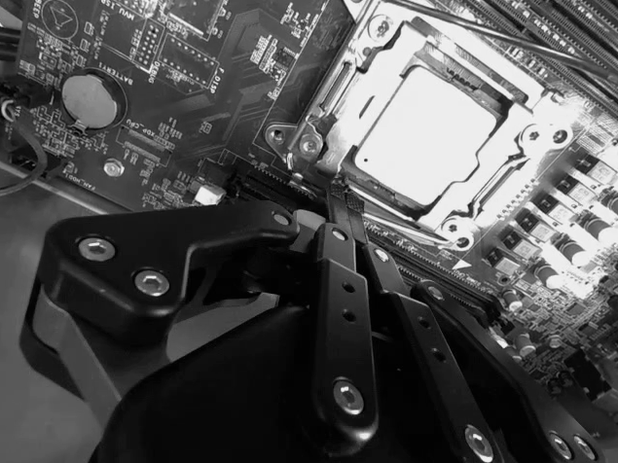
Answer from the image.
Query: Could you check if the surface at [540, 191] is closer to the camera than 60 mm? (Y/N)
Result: N.
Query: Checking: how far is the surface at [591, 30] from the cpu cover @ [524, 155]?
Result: 44 mm.
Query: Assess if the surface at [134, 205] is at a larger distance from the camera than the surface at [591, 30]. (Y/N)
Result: Y.
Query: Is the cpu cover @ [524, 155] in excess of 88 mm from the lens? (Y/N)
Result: Y.
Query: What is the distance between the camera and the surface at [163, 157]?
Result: 157 mm.
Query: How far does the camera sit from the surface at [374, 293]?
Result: 106 mm.
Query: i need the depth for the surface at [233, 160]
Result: 157 mm.
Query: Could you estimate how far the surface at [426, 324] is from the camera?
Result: 95 mm.
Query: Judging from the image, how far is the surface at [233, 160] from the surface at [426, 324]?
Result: 101 mm.
